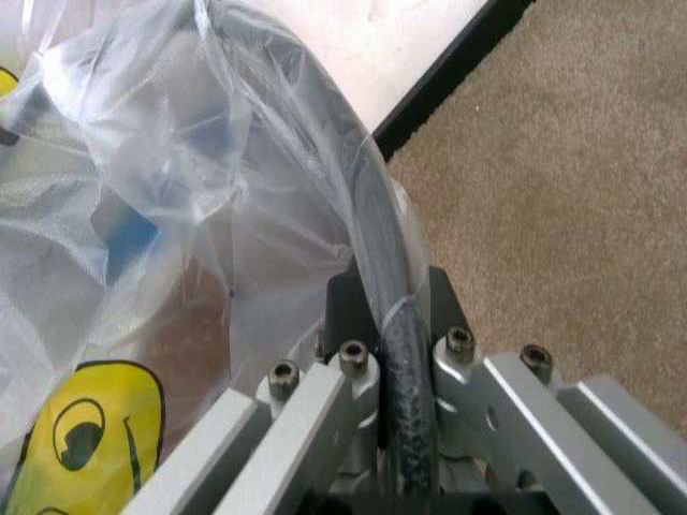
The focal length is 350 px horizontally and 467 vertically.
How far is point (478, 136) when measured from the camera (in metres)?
0.442

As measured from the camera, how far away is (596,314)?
325 mm

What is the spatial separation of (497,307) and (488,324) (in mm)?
17

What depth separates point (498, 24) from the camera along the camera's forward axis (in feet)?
1.462

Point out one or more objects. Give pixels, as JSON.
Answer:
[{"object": "trash bin", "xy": [365, 232]}]

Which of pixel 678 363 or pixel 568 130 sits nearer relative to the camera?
pixel 678 363

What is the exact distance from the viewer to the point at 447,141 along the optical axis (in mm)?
464

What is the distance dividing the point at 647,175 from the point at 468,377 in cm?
37.2

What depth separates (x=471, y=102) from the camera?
459 mm

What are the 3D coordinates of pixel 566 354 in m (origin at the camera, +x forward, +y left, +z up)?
(0.329, -0.216, -0.067)

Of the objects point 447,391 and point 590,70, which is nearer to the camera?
point 447,391

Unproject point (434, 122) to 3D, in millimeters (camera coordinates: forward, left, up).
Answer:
(481, -131, 144)

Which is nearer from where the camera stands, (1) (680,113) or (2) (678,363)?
(2) (678,363)

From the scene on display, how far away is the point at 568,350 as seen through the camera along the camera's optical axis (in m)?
0.328

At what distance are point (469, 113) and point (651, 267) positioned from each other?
237 mm

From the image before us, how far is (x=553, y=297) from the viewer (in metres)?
0.348

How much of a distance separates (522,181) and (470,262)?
0.090 metres

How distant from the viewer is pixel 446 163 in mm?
457
